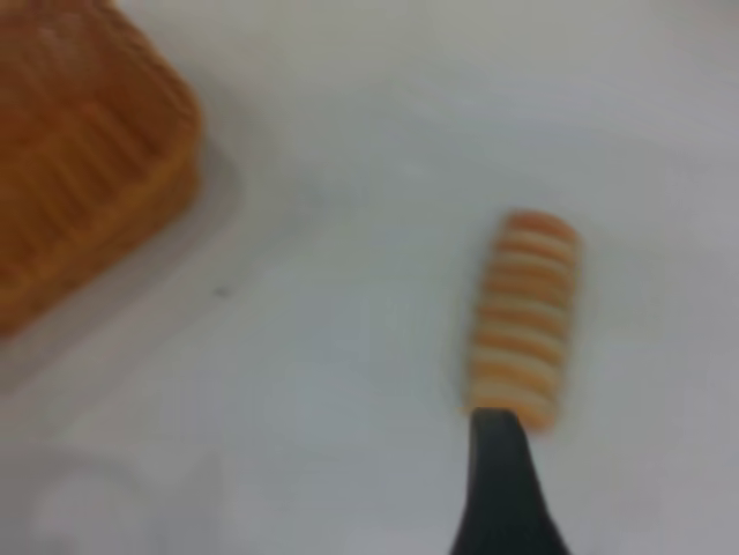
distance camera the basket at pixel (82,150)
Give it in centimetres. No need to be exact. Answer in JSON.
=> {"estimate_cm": 54}
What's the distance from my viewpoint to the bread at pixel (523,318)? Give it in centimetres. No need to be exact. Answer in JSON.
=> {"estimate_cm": 43}
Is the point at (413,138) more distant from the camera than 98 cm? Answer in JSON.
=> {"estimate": false}
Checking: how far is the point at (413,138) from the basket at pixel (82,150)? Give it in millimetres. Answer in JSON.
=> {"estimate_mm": 254}
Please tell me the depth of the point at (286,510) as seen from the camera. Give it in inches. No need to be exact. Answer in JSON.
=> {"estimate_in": 17}
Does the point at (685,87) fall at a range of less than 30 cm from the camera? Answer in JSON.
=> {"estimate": false}
